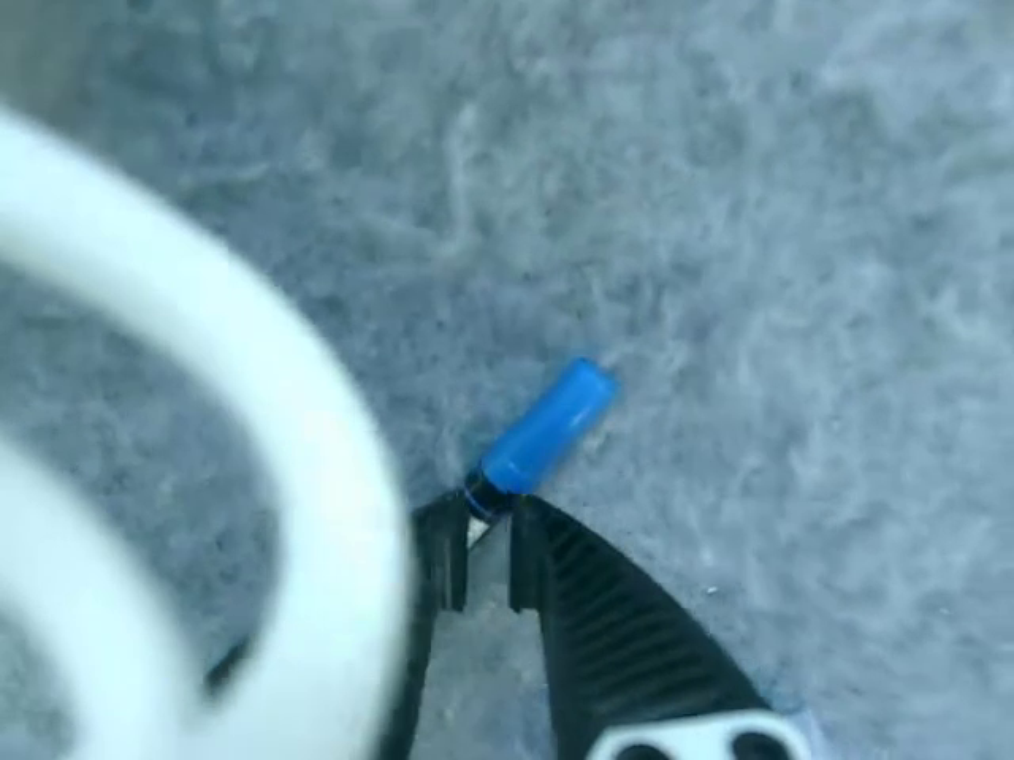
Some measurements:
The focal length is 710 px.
(1) How much length does the blue-capped pen have? (Unit: cm)
Solution: 3.5 cm
(2) Tell me the width of the blue-capped pen in the real world. (Unit: cm)
Solution: 1.0 cm
(3) I want to know how far the blue-capped pen is from the camera. (Unit: cm)
Solution: 11.9 cm
